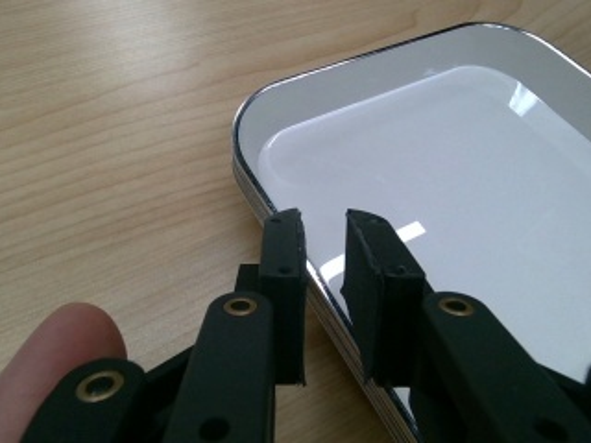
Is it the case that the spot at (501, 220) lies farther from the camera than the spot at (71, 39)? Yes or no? no
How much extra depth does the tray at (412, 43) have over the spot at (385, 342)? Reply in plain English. The offset in depth of the tray at (412, 43) relative to the spot at (385, 342) is 9.6 centimeters.
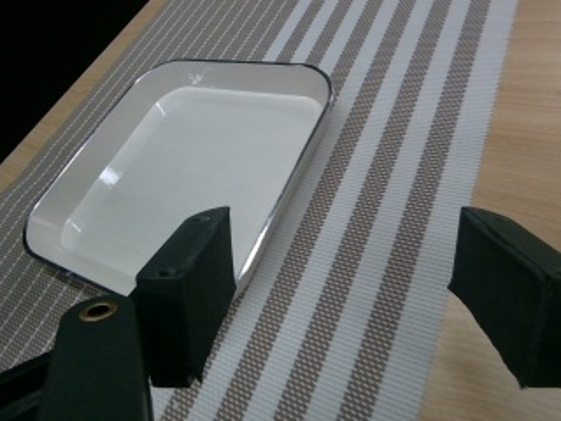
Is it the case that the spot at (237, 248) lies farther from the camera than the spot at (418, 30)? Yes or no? no
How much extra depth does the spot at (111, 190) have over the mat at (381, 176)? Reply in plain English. The offset in depth of the spot at (111, 190) relative to the mat at (381, 176) is 6.6 centimeters.
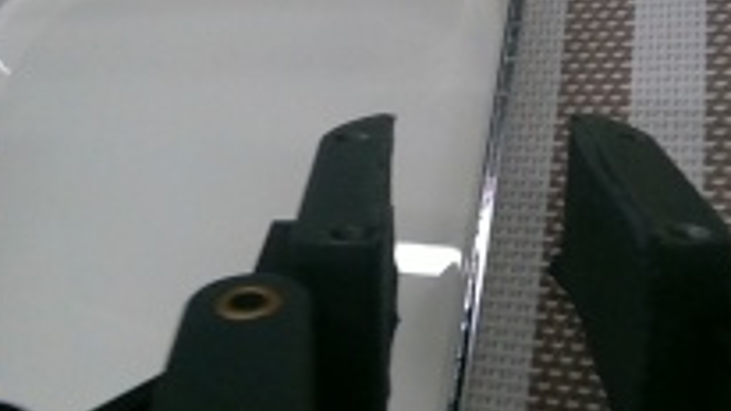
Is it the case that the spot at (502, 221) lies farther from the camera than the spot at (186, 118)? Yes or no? no
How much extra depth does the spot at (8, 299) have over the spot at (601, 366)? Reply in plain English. The offset in depth of the spot at (8, 299) relative to the spot at (601, 366) is 8.0 centimeters.
